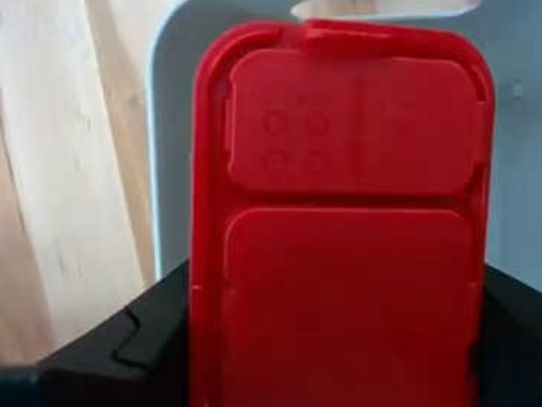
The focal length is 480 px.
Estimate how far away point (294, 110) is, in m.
0.070
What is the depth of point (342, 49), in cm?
7.0
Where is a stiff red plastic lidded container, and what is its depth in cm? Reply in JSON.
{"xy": [340, 228], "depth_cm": 7.1}
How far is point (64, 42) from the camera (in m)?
0.207
